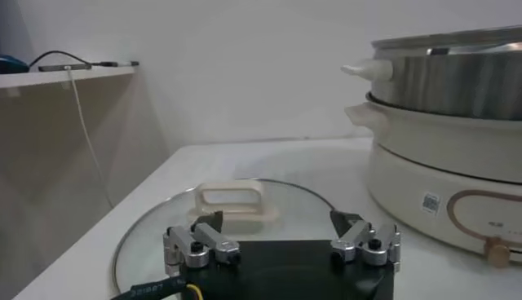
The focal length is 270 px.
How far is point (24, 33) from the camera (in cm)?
66.1
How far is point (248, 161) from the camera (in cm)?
58.1
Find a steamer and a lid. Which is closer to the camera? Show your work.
Steamer: at (457, 122), depth ≈ 24.6 cm
Lid: at (237, 213), depth ≈ 33.1 cm
Comparison: 24.6 < 33.1
Closer to the camera: steamer
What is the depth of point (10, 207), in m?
0.850
